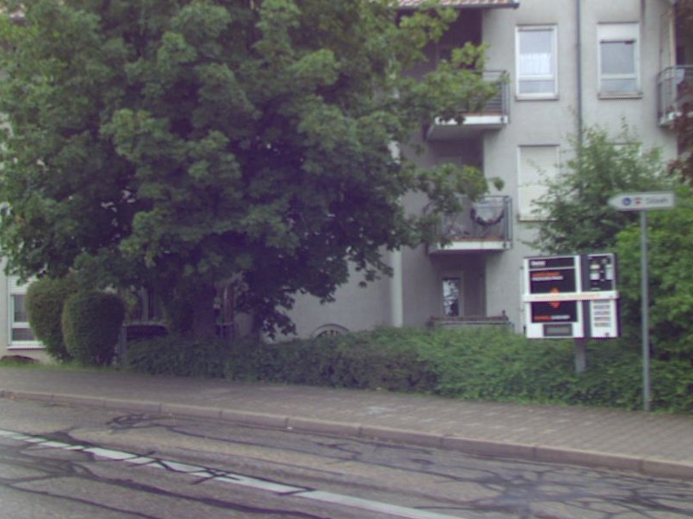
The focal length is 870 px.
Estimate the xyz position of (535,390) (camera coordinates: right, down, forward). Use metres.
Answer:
(2.43, 1.65, 11.43)

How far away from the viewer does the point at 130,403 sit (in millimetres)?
11710

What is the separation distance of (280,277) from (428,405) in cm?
446

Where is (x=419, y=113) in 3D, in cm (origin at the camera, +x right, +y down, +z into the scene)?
(109, -216, 1334)

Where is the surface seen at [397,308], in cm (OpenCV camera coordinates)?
(115, 111, 2016)

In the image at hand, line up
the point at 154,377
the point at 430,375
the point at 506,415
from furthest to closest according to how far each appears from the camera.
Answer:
the point at 154,377, the point at 430,375, the point at 506,415

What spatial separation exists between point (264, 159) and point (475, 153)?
31.5ft

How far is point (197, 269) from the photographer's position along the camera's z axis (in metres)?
13.5

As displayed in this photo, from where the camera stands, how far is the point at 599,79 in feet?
67.2

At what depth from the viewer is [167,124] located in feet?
38.4

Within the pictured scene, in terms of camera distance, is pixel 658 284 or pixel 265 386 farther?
pixel 265 386

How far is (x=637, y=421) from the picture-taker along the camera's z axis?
9.78 m

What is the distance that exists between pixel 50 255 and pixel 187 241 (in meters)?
3.68

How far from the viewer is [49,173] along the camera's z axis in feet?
45.8

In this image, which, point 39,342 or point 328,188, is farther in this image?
point 39,342

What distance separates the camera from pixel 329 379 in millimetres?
12954

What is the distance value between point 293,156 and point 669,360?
5910 millimetres

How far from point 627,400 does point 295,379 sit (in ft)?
15.8

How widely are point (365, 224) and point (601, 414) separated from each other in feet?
16.4

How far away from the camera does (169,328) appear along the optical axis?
63.3 ft

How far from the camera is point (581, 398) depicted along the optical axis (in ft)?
36.7

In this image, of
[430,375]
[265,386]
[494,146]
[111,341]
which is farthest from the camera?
[494,146]

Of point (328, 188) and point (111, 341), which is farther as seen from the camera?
point (111, 341)
